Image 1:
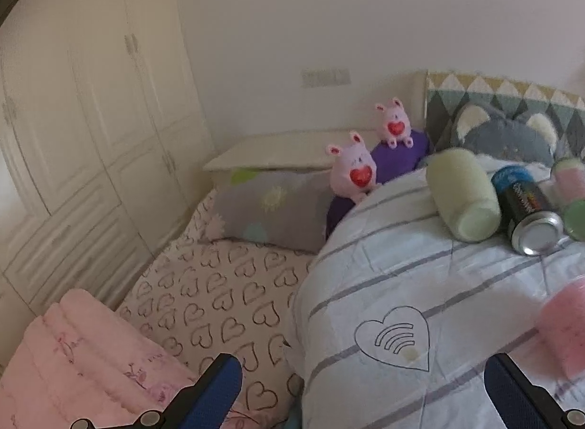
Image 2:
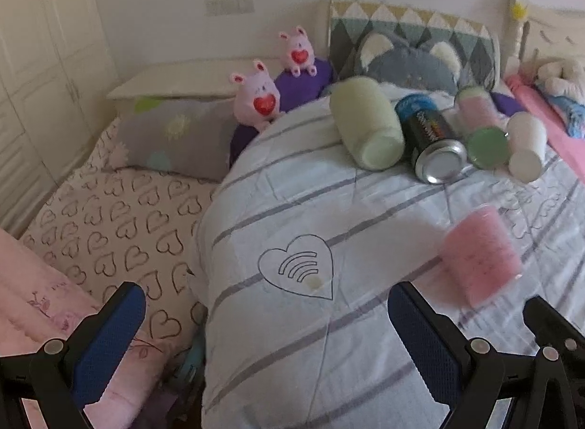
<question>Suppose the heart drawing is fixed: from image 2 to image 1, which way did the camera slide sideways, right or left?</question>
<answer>Left</answer>
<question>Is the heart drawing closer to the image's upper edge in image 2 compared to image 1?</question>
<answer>Yes</answer>
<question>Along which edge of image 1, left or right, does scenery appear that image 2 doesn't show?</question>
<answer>Left</answer>
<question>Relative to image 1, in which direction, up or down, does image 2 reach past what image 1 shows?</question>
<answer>Down</answer>
